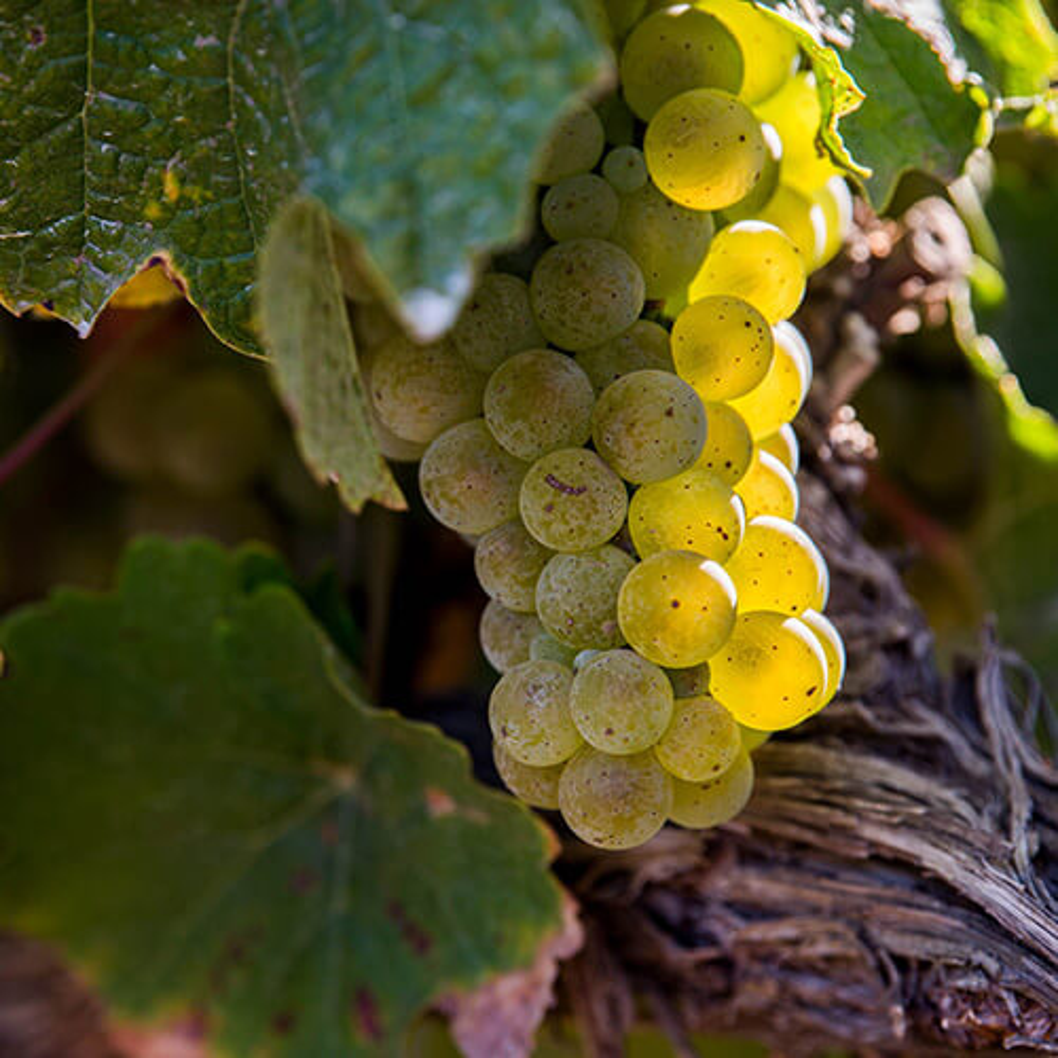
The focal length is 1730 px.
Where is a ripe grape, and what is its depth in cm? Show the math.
Position in the image: (705, 149)
Edge pixels: (665, 104), (743, 197)
Size in pixels = √((743 - 665)² + (197 - 104)²) = 121 px
Real size ≈ 1.5 cm
Depth = focal length · real size / size in pixels = 1730 · 1.5 / 121 = 21.4 cm
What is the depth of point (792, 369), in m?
0.217
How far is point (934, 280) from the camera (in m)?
0.282
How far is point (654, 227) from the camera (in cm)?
21.0
